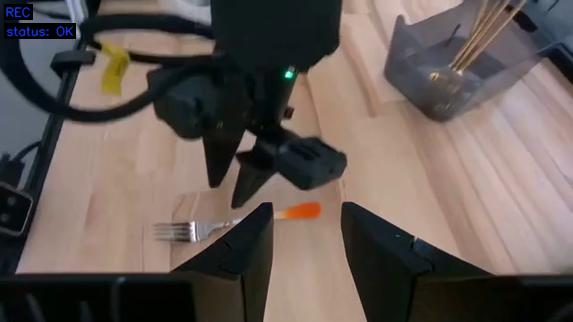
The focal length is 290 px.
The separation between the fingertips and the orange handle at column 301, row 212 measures 20.8 cm.
